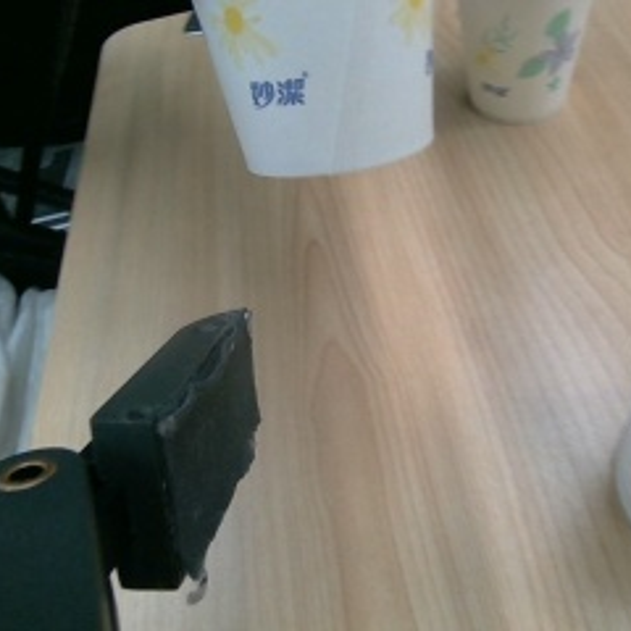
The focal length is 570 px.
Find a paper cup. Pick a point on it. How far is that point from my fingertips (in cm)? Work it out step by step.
Where the fingertips would meet: at (446, 348), depth ≈ 11.2 cm
Paper cup: at (322, 61), depth ≈ 12.6 cm
Forward = object depth - fingertip depth = 12.6 - 11.2 = 1.4 cm
Right of the fingertips ≈ -2.6 cm
Down from the fingertips ≈ -6.2 cm
Straight-line distance = √(forward² + right² + down²) = √(1.4² + (-2.6)² + (-6.2)²) = 6.9 cm
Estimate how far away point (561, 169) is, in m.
0.281
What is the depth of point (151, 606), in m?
0.188
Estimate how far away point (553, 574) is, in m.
0.179
